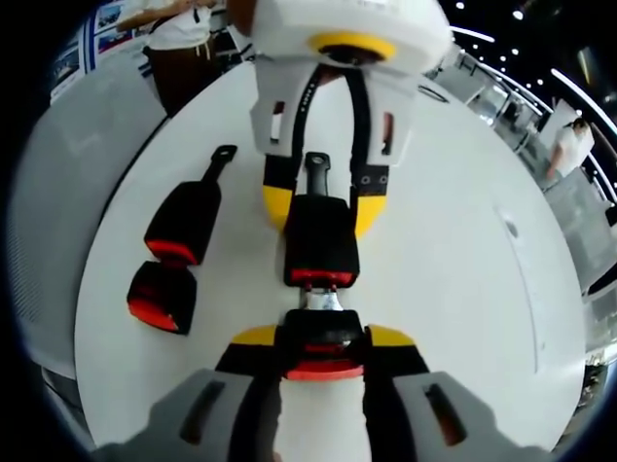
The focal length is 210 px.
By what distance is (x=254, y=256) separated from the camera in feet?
0.525

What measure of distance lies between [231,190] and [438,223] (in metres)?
0.229

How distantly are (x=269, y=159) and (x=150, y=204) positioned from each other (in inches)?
6.21

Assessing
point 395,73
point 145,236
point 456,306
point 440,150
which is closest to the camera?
point 395,73

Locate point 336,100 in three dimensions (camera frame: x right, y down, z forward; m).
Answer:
(0.053, -0.264, 0.353)

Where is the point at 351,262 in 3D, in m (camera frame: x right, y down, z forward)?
(0.029, 0.021, 0.135)

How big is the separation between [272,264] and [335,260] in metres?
0.052

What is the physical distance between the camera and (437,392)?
0.137 ft

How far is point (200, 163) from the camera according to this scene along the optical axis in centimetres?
21.4

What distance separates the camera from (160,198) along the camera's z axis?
18.1 centimetres

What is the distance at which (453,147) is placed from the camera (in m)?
0.327

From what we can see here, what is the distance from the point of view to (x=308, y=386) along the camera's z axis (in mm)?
111

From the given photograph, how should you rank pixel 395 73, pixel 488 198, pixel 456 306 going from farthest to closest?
1. pixel 488 198
2. pixel 456 306
3. pixel 395 73

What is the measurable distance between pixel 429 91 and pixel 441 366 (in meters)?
0.988

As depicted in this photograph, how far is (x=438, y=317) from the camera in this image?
143 millimetres

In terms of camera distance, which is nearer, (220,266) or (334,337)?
(334,337)

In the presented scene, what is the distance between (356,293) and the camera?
0.498 ft

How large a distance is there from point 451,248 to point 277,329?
0.636 ft

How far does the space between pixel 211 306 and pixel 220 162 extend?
0.156 meters

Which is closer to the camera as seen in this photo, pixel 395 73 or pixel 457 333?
pixel 395 73

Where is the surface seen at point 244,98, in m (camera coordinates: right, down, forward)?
(-0.127, -0.259, 0.328)

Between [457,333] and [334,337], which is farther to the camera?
[457,333]

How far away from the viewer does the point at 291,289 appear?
14.9 centimetres
